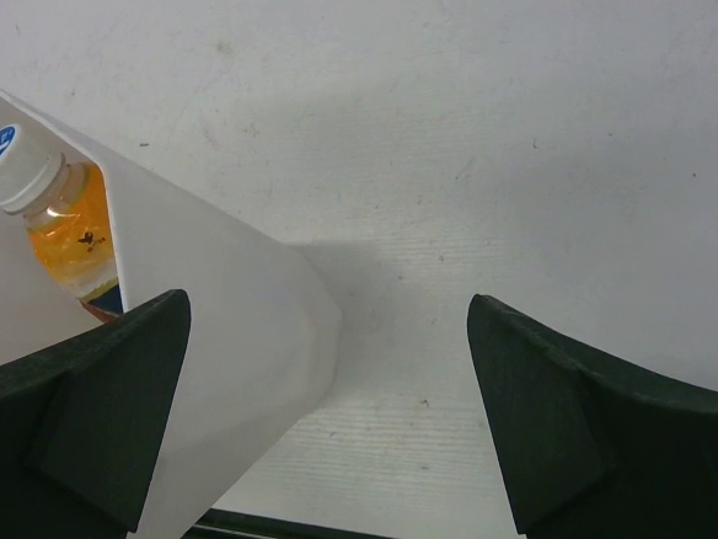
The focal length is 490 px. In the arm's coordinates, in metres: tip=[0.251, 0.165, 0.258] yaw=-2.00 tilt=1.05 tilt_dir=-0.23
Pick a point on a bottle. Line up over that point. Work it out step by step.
Bottle: at (22, 175)
Where the gripper would land: (434, 309)
Offset right in the picture: about -0.131 m
Offset up in the picture: about 0.052 m
Picture right, in the arm's axes = (cos(yaw), sin(yaw)) = (cos(-2.00), sin(-2.00)) = (-0.416, -0.909)
Picture up, in the arm's axes = (-sin(yaw), cos(yaw)) = (0.909, -0.416)
Move = offset right * picture right + offset up * picture up = -0.131 * (-0.416, -0.909) + 0.052 * (0.909, -0.416) = (0.102, 0.097) m
Goal = tip + move = (0.251, 0.165) + (0.102, 0.097) = (0.353, 0.262) m
Length of the move = sqrt(0.102^2 + 0.097^2) = 0.141 m
Already lined up (within 0.02 m)? 0.141 >= 0.02, so no
